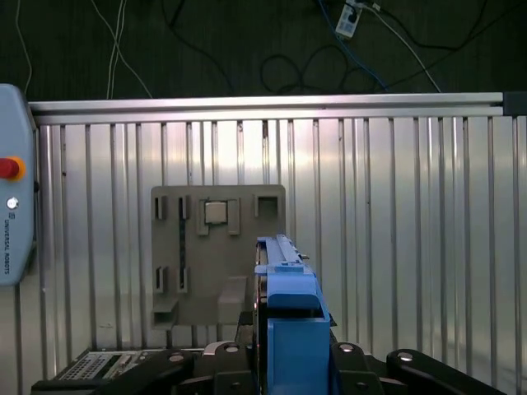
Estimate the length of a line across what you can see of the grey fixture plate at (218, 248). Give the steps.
Physical span ≈ 21.7 cm
Opposite edges: (216, 186), (216, 325)
Span in the image = 325 − 186 = 139 px
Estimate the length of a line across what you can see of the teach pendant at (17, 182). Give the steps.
Physical span ≈ 28.8 cm
Opposite edges: (17, 88), (17, 284)
Span in the image = 284 − 88 = 196 px
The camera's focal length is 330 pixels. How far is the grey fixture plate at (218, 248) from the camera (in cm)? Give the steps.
Distance = focal length × physical span ÷ span in the image = 330 × 21.7 ÷ 139 = 51.5 cm
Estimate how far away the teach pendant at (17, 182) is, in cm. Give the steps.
Distance = focal length × physical span ÷ span in the image = 330 × 28.8 ÷ 196 = 48.5 cm
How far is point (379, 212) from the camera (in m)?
0.517
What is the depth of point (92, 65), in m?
1.354
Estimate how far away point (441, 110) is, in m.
0.514
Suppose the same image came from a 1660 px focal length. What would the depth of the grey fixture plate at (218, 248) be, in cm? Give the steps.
Distance = focal length × physical span ÷ span in the image = 1660 × 21.7 ÷ 139 = 259.2 cm
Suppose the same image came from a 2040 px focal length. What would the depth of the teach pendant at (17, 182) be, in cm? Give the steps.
Distance = focal length × physical span ÷ span in the image = 2040 × 28.8 ÷ 196 = 299.8 cm
